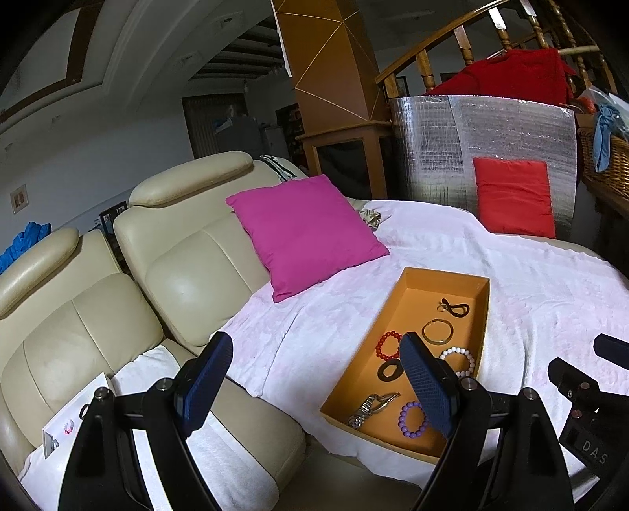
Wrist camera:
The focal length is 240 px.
- So how far away from us is the surface at (279, 149) in this picture (cm)?
- Seen from the camera, the surface at (279, 149) lies at a depth of 461.2 centimetres.
- Report the depth value at the surface at (184, 230). Report lengths in cm.
- The image puts the surface at (184, 230) at a depth of 69.4 centimetres.
- Looking at this photo, what's the depth of the surface at (326, 322) (cm)?
- In camera coordinates, the surface at (326, 322) has a depth of 53.9 centimetres.
- Camera-to-surface at (197, 207) range (cm)?
- The camera is separated from the surface at (197, 207) by 74.0 centimetres.
- What's the distance between the surface at (279, 149) and the surface at (168, 289) (cm)?
- As the crow flies, the surface at (279, 149) to the surface at (168, 289) is 479.6 centimetres.
